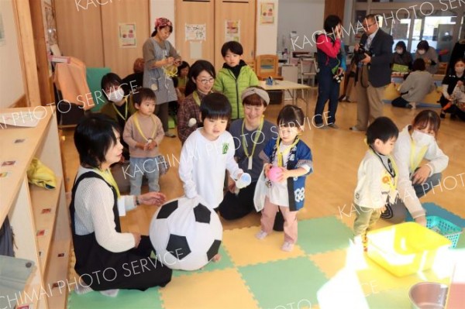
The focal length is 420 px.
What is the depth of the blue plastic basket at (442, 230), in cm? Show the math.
Opposite edges: (427, 220), (459, 239)
Real span ~ 24.7 cm
Span in pixels = sqrt((459 - 427)**2 + (239 - 220)**2) = 37 px
Depth = focal length * real span / span in pixels = 420 * 24.7 / 37 = 280.4 cm
